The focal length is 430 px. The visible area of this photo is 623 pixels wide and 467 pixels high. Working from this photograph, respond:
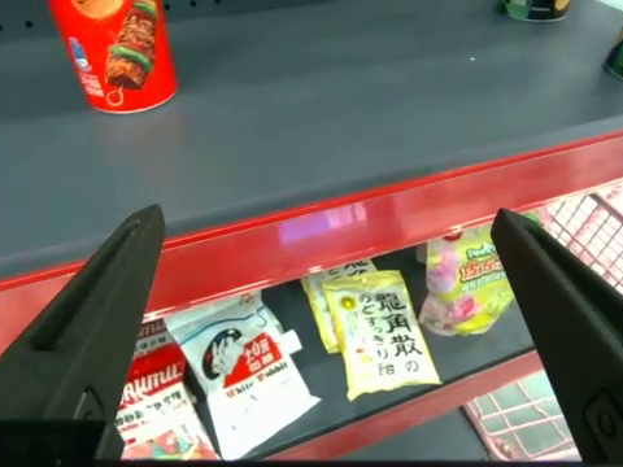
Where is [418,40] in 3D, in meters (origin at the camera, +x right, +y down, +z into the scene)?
(0.096, -0.173, 0.389)

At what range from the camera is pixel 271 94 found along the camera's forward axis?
0.31m

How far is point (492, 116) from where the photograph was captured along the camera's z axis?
292 millimetres

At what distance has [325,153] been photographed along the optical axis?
0.26 m

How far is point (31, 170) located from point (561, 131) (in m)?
0.33

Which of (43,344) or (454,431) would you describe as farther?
(454,431)

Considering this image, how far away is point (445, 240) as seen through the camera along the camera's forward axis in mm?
551

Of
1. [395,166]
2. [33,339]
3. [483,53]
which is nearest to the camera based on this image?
[33,339]

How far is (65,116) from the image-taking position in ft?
0.96

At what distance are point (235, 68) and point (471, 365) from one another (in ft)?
1.67

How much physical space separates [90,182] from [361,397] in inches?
17.86

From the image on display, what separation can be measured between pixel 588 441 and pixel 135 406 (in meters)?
0.53

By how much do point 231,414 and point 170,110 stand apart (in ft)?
1.26

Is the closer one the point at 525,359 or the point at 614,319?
the point at 614,319

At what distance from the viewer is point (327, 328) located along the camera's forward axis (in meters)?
0.62

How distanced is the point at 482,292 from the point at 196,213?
48.5cm

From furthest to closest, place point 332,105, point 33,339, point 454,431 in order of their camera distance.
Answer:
point 454,431 > point 332,105 > point 33,339

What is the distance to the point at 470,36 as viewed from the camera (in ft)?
1.30

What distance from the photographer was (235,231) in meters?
0.22

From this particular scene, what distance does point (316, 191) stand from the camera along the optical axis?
23.5cm

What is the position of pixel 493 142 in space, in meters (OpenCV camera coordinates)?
(0.113, -0.057, 0.269)

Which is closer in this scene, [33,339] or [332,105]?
[33,339]

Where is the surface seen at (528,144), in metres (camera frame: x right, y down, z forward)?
(0.135, -0.055, 0.270)
